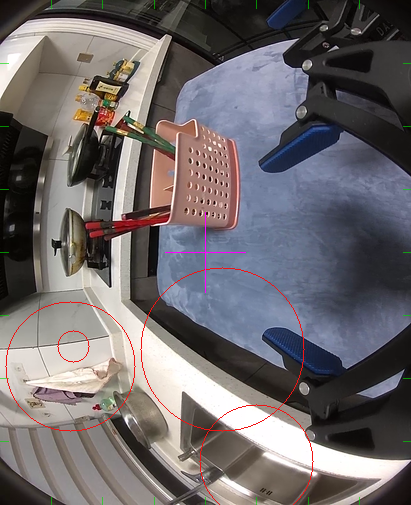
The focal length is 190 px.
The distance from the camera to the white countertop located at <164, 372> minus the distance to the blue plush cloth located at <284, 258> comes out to 16.4 centimeters.
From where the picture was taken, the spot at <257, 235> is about 32.5 centimeters away.
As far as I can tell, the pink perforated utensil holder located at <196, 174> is 27.7 centimeters from the camera.
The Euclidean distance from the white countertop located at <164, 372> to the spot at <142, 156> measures 71.7 centimeters.
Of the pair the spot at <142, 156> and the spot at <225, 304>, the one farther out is the spot at <142, 156>.
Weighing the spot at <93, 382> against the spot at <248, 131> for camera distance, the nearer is the spot at <248, 131>.
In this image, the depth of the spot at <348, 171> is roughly 20.5 centimeters.
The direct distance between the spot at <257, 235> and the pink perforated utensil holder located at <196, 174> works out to 14.4 centimeters.
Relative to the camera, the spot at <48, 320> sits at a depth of 60.8 centimeters.
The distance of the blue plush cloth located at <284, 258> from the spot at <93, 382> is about 77.0 centimeters.
